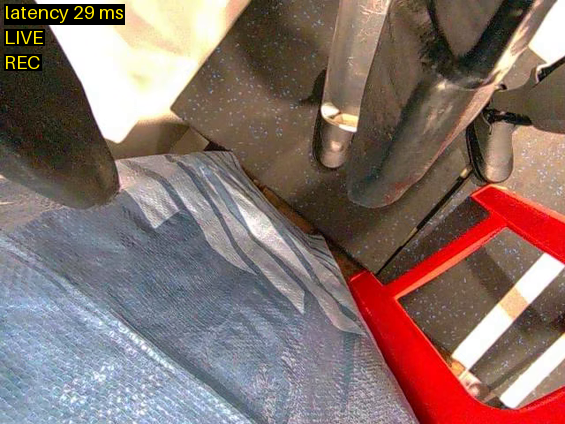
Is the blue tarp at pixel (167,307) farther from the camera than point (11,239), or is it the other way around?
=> the blue tarp at pixel (167,307)
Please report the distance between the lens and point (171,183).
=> about 29.6 centimetres
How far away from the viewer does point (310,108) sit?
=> about 61.7 centimetres
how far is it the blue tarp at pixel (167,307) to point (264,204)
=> about 27.6 centimetres
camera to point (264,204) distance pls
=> about 45.4 centimetres
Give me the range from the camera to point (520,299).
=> about 65.0 centimetres
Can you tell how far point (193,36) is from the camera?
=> about 58.9 centimetres
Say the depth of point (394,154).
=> about 6.7 centimetres
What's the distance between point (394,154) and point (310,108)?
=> about 57.8 centimetres
